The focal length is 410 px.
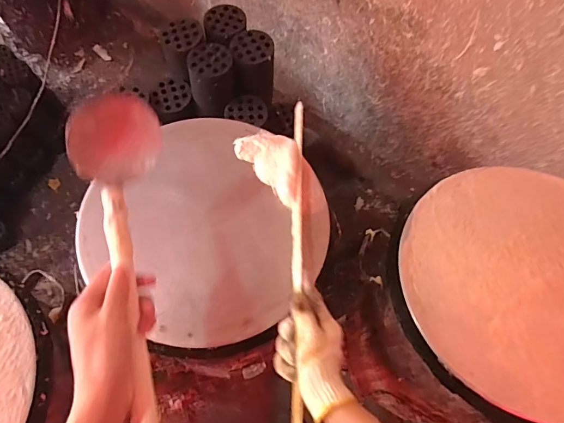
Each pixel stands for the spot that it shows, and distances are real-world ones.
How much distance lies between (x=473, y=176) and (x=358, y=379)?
580mm

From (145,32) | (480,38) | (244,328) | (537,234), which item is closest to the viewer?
(244,328)

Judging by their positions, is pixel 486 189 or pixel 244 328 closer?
pixel 244 328

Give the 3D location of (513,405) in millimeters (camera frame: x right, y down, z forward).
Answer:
(292, 246, 547)

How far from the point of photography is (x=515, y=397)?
55.2 centimetres

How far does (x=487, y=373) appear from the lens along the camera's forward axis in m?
0.560

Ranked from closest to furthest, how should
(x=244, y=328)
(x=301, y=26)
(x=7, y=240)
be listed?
(x=244, y=328), (x=301, y=26), (x=7, y=240)

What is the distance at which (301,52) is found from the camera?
57.06 inches

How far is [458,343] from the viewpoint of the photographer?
22.67 inches

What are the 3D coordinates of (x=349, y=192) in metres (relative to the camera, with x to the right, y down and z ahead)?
(0.264, -0.074, 1.653)

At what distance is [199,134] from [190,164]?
62mm

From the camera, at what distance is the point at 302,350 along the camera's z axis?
0.482m

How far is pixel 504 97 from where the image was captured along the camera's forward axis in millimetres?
1082

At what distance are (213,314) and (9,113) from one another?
1268 millimetres

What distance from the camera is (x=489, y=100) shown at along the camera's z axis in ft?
3.680

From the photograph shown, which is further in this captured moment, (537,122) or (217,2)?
(217,2)

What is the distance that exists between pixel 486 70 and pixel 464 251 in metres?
0.632

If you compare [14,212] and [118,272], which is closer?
[118,272]

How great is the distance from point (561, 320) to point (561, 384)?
8.6cm

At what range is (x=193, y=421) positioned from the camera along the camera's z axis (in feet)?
4.271

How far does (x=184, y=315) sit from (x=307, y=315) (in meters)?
0.175

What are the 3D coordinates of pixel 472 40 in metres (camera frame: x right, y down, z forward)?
(0.456, -0.413, 1.026)

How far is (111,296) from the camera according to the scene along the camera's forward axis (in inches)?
13.73
